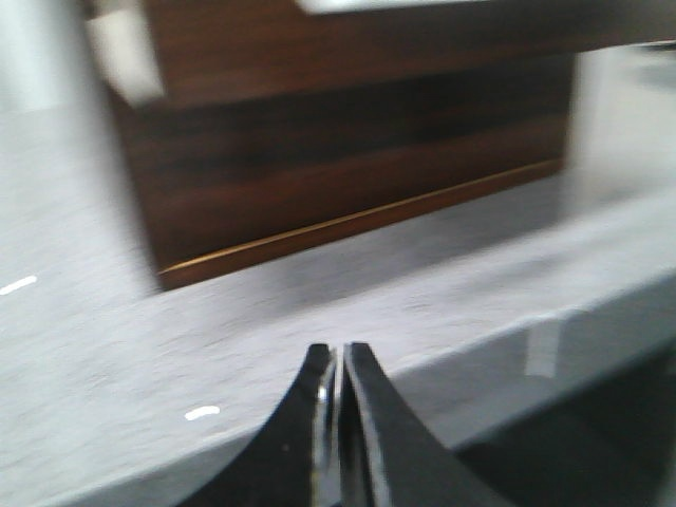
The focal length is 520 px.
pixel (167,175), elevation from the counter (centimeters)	7
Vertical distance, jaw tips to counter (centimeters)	8
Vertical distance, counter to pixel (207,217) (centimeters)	4
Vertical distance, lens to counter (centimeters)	16
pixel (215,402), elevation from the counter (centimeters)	0
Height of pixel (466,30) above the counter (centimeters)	13
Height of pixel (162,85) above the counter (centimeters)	12
